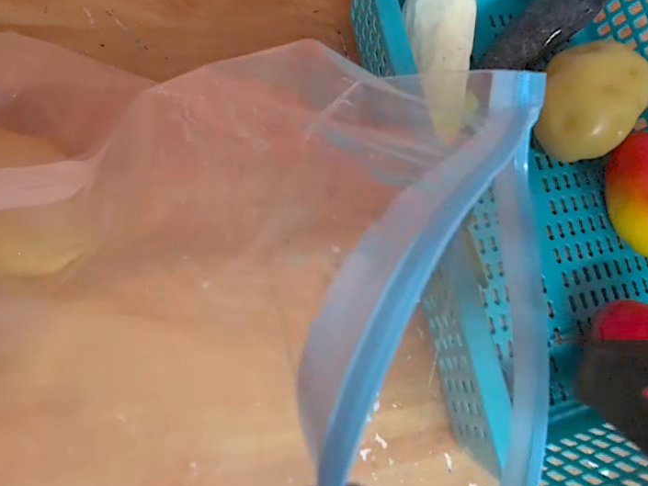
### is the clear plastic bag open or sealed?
the plastic bag is open.

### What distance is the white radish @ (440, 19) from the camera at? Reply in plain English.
37.7 cm.

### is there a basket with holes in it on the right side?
yes, there is

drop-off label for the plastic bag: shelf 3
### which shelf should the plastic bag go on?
shelf 3

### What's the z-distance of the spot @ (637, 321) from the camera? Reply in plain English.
Roughly 36.0 cm from the viewpoint.

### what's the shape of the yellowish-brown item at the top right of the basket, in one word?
round

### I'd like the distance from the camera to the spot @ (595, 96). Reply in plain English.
About 39.1 cm from the camera.

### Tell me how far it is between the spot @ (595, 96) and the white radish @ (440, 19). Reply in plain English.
Around 11.1 cm, point to point.

